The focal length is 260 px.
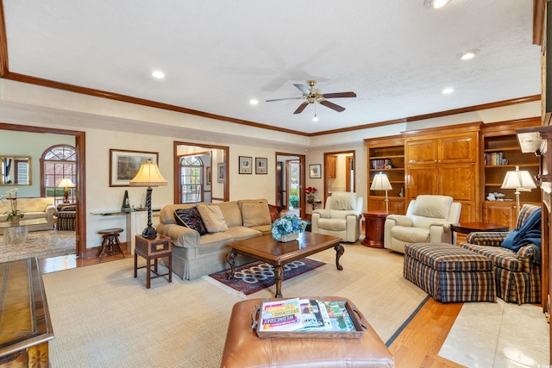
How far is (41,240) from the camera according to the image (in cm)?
549

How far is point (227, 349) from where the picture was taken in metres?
1.31

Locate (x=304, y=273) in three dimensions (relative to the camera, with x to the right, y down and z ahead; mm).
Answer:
(382, 1185, 3486)

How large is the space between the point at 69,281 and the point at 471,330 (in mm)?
4276

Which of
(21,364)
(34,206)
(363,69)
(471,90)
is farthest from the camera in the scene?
(34,206)

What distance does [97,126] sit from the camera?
14.3ft

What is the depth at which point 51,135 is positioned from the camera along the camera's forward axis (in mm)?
7879

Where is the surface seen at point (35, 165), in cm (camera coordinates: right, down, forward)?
(-696, -55, 764)

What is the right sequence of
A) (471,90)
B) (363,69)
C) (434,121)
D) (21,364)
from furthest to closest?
(434,121)
(471,90)
(363,69)
(21,364)

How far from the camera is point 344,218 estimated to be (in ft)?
16.9

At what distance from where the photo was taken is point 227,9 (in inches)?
80.4

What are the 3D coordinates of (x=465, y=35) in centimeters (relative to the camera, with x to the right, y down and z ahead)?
(175, -137, 244)

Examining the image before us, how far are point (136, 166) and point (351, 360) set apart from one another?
15.6 ft

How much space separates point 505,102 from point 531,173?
1.43 meters

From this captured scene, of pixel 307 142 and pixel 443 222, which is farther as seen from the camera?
pixel 307 142

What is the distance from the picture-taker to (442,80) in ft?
11.6

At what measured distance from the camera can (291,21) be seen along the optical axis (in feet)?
7.27

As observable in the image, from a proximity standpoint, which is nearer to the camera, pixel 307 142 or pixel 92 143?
pixel 92 143

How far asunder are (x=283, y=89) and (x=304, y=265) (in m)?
2.56

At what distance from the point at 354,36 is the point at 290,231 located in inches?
88.5

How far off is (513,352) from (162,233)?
373cm

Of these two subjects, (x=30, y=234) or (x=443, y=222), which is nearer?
(x=443, y=222)

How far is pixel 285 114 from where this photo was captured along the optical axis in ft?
17.2
